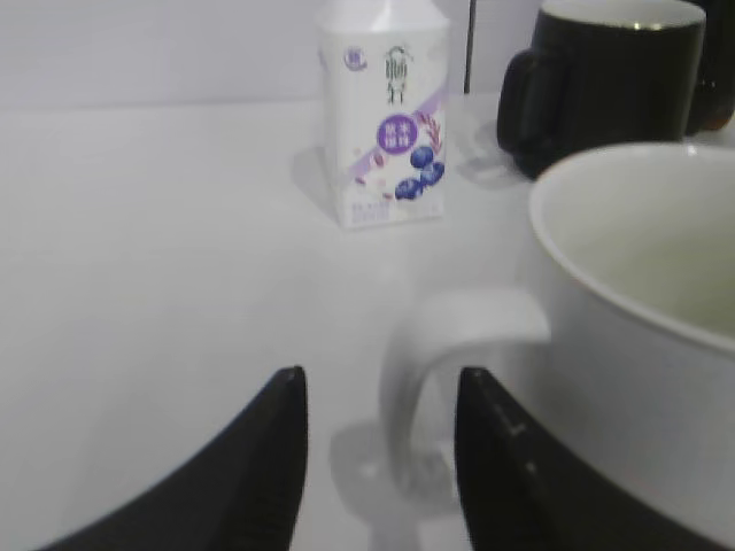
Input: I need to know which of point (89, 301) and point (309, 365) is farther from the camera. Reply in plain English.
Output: Between point (89, 301) and point (309, 365), the more distant from the lens is point (89, 301).
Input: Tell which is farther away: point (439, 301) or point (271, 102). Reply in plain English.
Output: Out of point (439, 301) and point (271, 102), the one further from the camera is point (271, 102).
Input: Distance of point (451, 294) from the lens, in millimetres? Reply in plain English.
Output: From the viewpoint of this photo, point (451, 294) is 233 mm away.
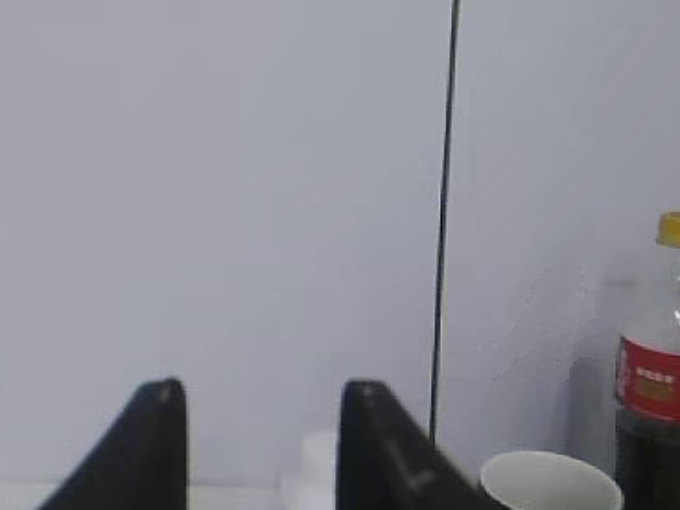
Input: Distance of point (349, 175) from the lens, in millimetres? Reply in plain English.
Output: From the viewpoint of this photo, point (349, 175) is 653 mm away.
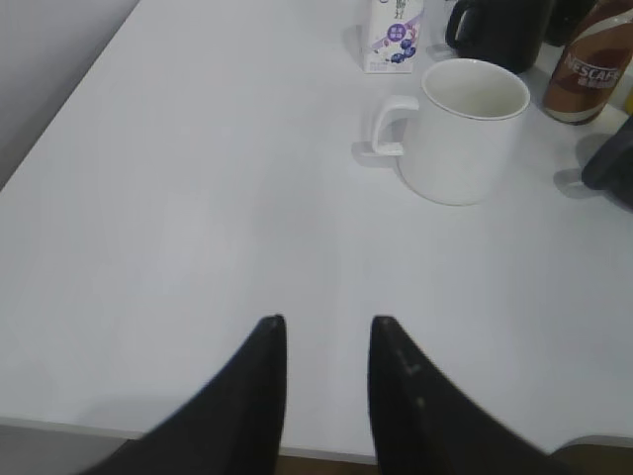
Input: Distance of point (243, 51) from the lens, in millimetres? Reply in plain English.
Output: From the viewpoint of this photo, point (243, 51) is 548 mm away.
